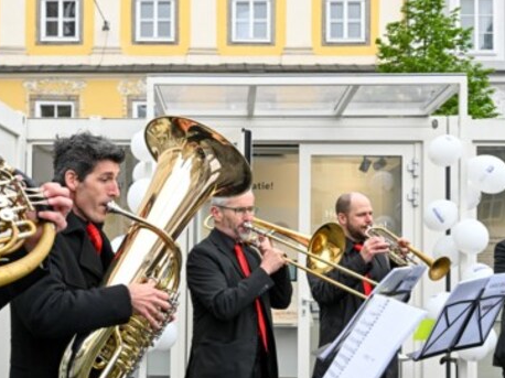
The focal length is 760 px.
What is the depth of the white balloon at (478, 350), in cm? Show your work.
Endpoints: (458, 358), (497, 333)
Actual span ~ 37.1 cm
Apparent span = sqrt((497 - 458)**2 + (358 - 333)**2) = 46 px
Depth = focal length * actual span / apparent span = 760 * 37.1 / 46 = 613.0 cm
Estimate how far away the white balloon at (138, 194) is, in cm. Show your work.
Endpoints: (144, 178), (131, 210)
Actual span ~ 28.3 cm
Apparent span = sqrt((144 - 131)**2 + (210 - 178)**2) = 35 px
Depth = focal length * actual span / apparent span = 760 * 28.3 / 35 = 614.5 cm
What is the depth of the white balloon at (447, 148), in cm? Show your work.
Endpoints: (426, 150), (462, 150)
Actual span ~ 30.3 cm
Apparent span = 462 - 426 = 36 px
Depth = focal length * actual span / apparent span = 760 * 30.3 / 36 = 639.7 cm
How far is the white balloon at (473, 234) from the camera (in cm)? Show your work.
Endpoints: (452, 235), (489, 235)
Actual span ~ 30.5 cm
Apparent span = 489 - 452 = 37 px
Depth = focal length * actual span / apparent span = 760 * 30.5 / 37 = 626.5 cm
